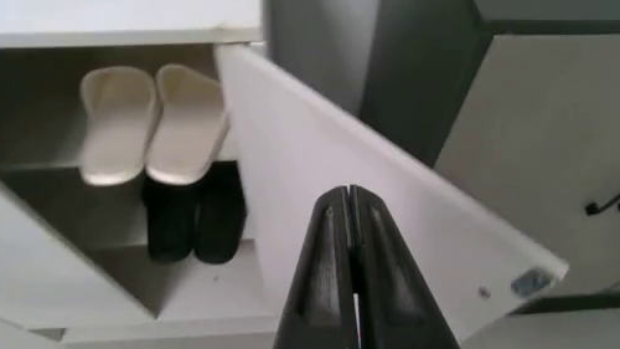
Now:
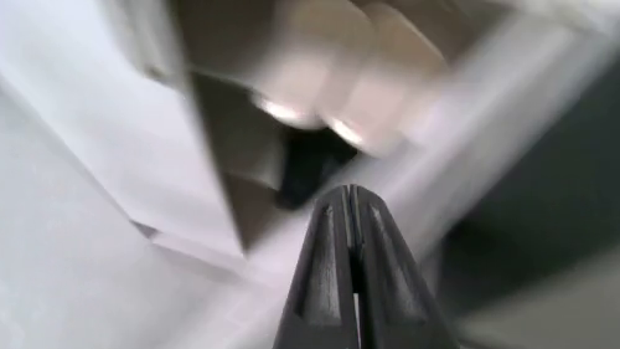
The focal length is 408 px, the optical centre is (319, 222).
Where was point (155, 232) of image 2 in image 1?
[63, 333]
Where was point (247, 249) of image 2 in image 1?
[156, 312]
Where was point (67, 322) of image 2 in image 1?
out of view
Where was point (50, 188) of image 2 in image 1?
out of view
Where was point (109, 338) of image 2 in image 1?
out of view
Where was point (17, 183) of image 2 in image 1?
out of view
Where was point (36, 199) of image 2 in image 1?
out of view
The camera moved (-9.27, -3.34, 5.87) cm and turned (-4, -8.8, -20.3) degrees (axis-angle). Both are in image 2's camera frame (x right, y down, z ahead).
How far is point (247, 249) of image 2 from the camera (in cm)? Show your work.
Match in image 1: (156, 312)
Lens distortion: small
With the camera's turn undone = (156, 312) rotated by (4, 8.8, 20.3) degrees = (210, 232)
Parallax in x = 210 − 247 = -37 px
Pixels from centre = 210 − 319 = -109 px
Depth = (focal length × move right − pixels from centre × move ahead) / parallax = (408 × (-9.27) − (-109) × 5.87) / (-37) = (-3782.16 − (-639.83)) / (-37) = -3142.33 / (-37) = 84.9 cm
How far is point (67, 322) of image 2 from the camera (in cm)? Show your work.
Match in image 1: out of view, so can't triangulate
Depth by eye ≈ 86.8 cm
